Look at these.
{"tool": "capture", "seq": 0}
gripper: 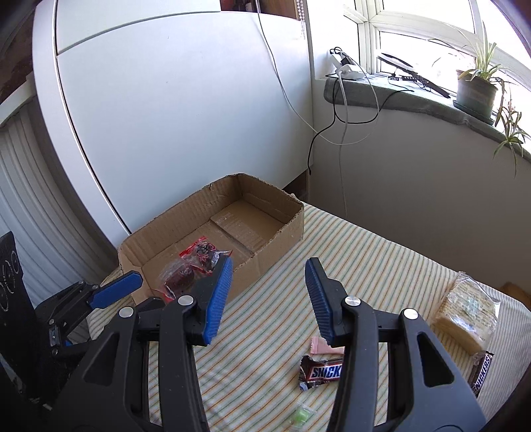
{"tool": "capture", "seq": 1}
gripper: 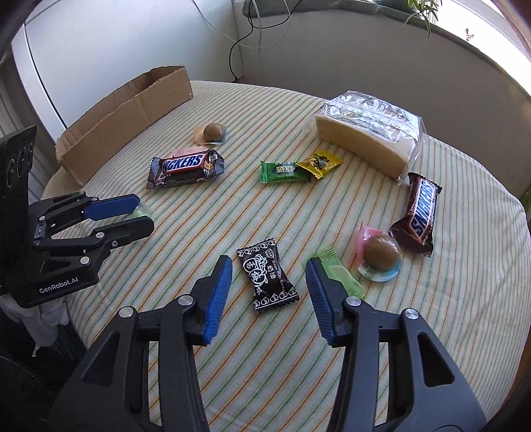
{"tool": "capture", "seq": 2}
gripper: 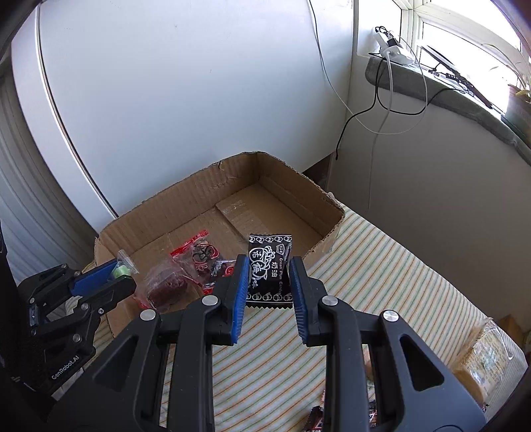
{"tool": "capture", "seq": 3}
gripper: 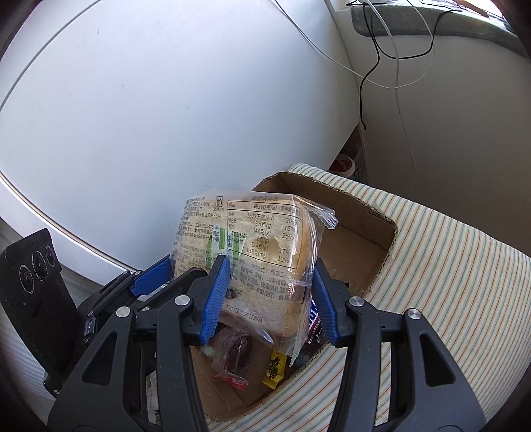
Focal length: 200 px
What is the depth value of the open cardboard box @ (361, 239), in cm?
21.1
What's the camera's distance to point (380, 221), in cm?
16.1
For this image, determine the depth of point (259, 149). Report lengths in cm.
30.8
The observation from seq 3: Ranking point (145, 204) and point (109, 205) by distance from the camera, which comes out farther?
point (145, 204)
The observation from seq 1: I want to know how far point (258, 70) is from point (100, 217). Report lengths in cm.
66.7
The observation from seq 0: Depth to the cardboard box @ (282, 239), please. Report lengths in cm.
26.4
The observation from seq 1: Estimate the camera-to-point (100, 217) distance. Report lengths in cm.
14.7
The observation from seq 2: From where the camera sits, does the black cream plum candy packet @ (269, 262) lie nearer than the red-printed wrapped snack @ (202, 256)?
Yes.
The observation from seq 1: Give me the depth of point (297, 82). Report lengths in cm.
55.5
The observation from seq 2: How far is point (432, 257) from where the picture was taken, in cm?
47.1
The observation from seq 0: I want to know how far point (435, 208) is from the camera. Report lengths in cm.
45.1
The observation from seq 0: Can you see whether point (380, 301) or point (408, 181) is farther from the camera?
point (408, 181)
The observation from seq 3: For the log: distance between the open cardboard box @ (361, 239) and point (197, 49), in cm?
30.2
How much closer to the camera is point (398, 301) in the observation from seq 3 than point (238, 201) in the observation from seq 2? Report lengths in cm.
13.5
